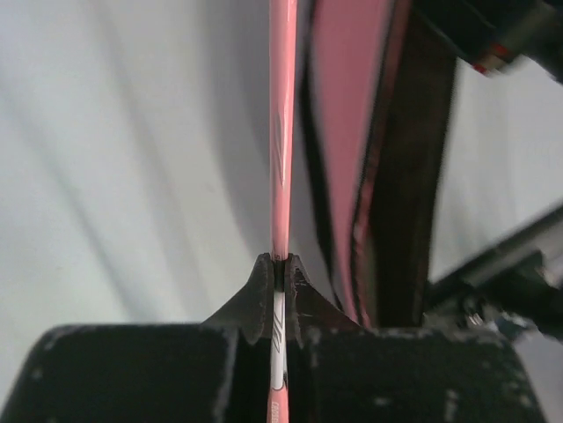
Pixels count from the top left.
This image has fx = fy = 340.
Is the surface at column 367, row 392 nearer to the point the photo was taken from than the surface at column 541, row 305? (yes/no) yes
What's the range from the camera to the surface at column 432, row 296? 49.9 centimetres
what is distance of the surface at column 12, row 339 to the camera 29.6 centimetres
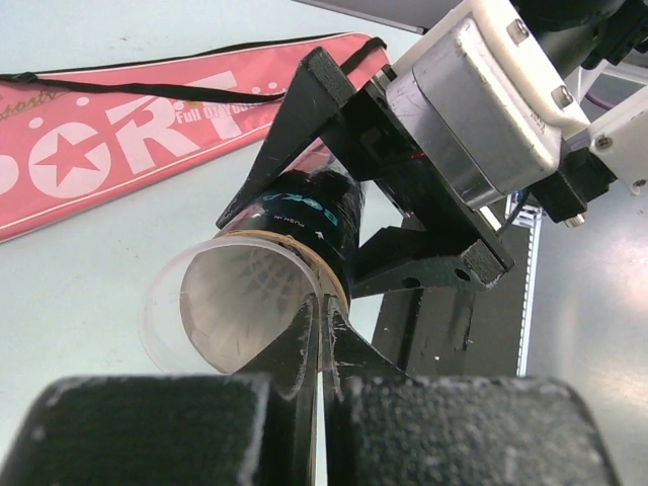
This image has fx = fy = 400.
Is the surface at column 145, row 21 nearer to the point the photo was taken from than the surface at column 102, row 340? (yes/no) no
What's the range from the camera to the surface at column 488, row 141? 9.3 centimetres
what is distance of the surface at column 362, row 47 to the camera 57.1 centimetres
